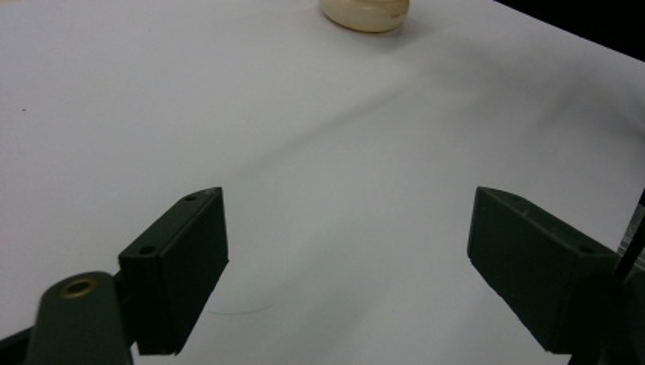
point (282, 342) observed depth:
15.7 cm
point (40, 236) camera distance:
17.1 cm
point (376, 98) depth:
29.3 cm
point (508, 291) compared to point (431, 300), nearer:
point (508, 291)
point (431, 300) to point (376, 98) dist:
17.9 cm
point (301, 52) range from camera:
32.1 cm
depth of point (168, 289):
6.8 cm
